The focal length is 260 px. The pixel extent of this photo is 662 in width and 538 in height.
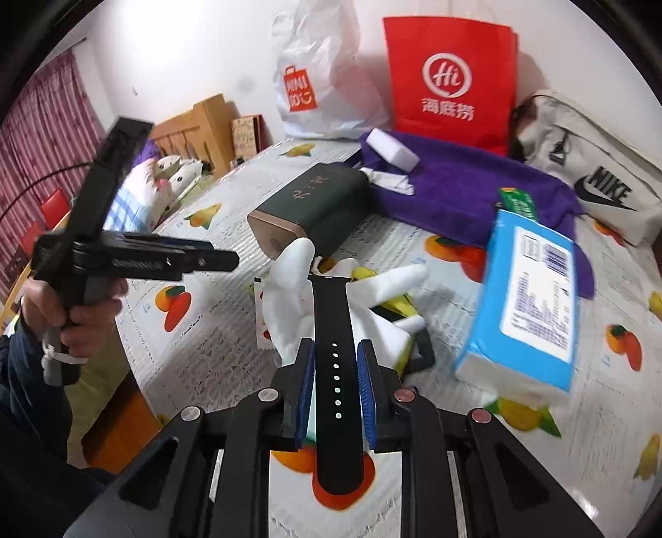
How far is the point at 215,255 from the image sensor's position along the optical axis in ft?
0.606

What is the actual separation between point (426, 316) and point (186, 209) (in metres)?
0.444

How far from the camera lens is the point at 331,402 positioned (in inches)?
3.81

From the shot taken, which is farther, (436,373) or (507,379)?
(436,373)

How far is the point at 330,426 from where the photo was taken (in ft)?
0.292

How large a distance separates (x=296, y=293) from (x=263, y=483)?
124 mm

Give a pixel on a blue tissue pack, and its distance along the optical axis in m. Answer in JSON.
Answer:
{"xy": [525, 306], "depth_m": 0.142}

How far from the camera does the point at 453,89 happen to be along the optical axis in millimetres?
305

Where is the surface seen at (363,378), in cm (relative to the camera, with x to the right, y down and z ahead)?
(1.0, 3.6, 9.1)

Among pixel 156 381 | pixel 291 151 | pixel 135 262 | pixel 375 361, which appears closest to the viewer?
pixel 375 361

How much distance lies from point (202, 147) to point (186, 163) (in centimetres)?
23.7

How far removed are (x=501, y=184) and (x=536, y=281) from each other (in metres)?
0.251

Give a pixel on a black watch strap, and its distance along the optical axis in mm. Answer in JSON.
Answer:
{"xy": [332, 315], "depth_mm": 139}

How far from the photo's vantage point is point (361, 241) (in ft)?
0.940

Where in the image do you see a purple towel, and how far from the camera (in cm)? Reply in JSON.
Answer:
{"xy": [467, 190], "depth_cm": 31.7}

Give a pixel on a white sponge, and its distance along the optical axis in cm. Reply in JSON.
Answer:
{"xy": [392, 151], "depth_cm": 32.9}

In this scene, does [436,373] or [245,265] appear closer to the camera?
[436,373]

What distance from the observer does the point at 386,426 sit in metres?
0.067

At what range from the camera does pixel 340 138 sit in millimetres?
491

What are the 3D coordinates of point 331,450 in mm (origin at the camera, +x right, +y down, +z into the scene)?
(-2, 64, 82)

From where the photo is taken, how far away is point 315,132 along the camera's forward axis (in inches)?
18.99

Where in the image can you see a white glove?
(368,306)
